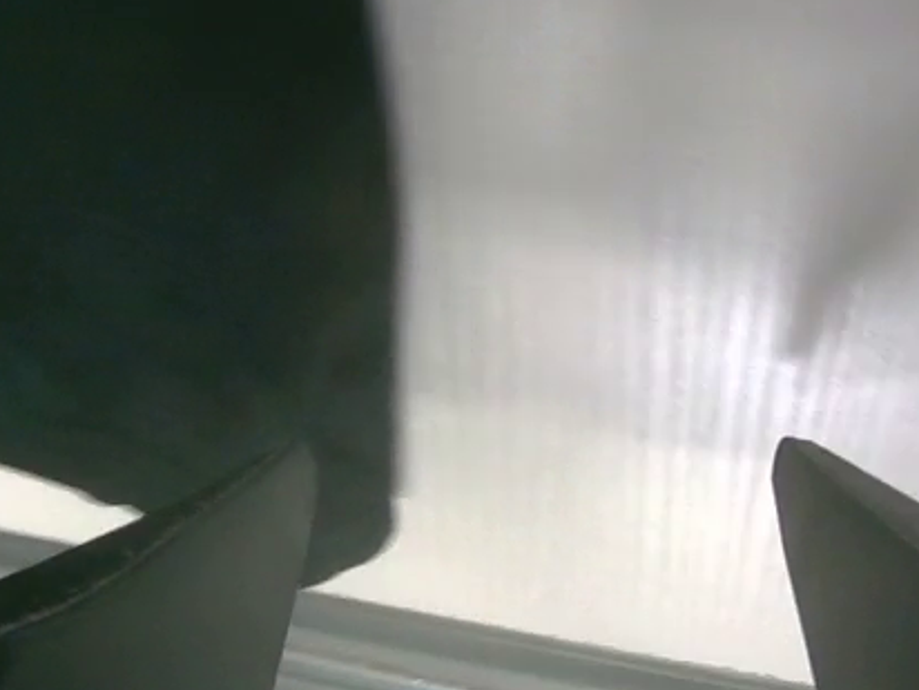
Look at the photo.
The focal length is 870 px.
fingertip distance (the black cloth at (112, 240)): 3.9in
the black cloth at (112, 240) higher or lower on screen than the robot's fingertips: higher
